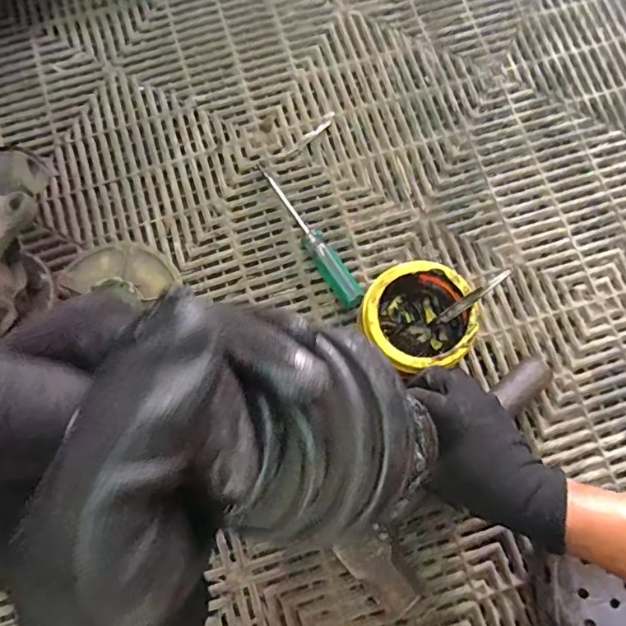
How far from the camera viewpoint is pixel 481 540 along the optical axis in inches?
18.58

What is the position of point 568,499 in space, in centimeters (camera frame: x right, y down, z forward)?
(17.7, 12.9, 35.2)

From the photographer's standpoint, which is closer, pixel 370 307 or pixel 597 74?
pixel 370 307

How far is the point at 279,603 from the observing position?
0.463 meters

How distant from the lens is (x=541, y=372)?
476 millimetres

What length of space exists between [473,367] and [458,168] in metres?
0.218

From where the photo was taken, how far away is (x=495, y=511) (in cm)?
37.1

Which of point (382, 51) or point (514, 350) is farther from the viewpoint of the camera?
point (382, 51)

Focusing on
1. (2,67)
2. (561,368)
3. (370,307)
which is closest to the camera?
(370,307)

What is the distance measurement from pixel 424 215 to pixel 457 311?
0.135 meters

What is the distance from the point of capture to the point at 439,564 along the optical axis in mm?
472

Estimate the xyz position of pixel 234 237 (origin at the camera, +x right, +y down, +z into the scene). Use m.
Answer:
(-0.084, -0.081, 0.532)

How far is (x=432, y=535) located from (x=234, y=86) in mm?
514

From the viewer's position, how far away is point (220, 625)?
1.504ft

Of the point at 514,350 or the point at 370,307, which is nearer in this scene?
the point at 370,307

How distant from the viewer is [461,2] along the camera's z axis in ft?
1.910

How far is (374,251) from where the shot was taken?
1.753 feet

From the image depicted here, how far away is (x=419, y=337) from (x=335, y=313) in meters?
0.089

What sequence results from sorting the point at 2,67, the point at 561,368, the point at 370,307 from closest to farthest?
the point at 370,307
the point at 561,368
the point at 2,67

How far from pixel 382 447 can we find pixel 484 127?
1.598 feet

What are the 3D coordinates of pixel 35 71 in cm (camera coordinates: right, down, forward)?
(-31.8, -27.7, 56.2)

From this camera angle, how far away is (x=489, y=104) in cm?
56.2

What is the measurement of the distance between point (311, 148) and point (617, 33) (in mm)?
382
